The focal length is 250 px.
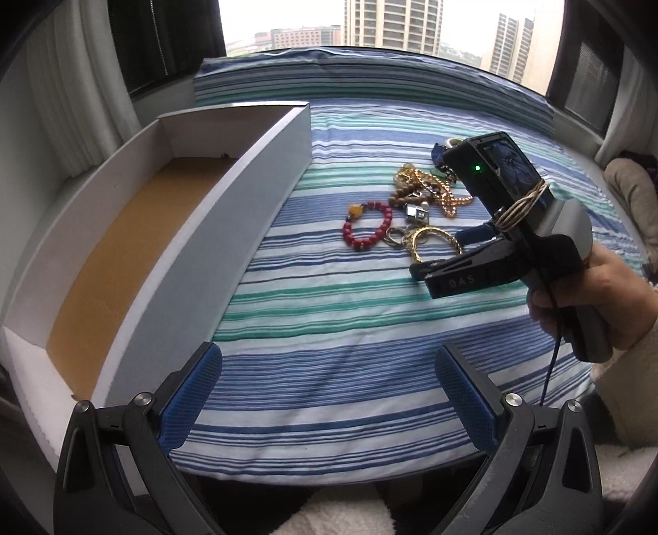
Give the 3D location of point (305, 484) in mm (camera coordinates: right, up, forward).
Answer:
(-17, -173, 153)

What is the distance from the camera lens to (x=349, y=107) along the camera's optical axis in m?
0.516

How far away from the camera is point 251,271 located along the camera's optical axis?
0.265 metres

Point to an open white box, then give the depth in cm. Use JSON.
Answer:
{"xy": [247, 173], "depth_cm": 21.5}

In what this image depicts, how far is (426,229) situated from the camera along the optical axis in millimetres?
287

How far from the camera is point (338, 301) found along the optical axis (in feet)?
0.802

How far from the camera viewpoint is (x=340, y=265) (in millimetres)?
268

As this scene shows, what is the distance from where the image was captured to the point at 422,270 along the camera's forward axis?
0.232 m

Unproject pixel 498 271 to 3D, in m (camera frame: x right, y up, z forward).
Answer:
(0.117, 0.001, 0.145)

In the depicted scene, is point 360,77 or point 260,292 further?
point 360,77

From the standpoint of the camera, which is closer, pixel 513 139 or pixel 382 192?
pixel 382 192

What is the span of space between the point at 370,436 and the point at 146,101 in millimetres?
930

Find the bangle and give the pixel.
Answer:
[432, 241]

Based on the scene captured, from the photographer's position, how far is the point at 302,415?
186 mm

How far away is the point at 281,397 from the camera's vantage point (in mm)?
194

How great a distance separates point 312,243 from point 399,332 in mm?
136

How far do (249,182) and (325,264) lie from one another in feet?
0.376

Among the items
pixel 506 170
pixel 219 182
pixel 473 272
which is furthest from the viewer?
pixel 219 182

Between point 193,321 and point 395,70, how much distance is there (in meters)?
0.728
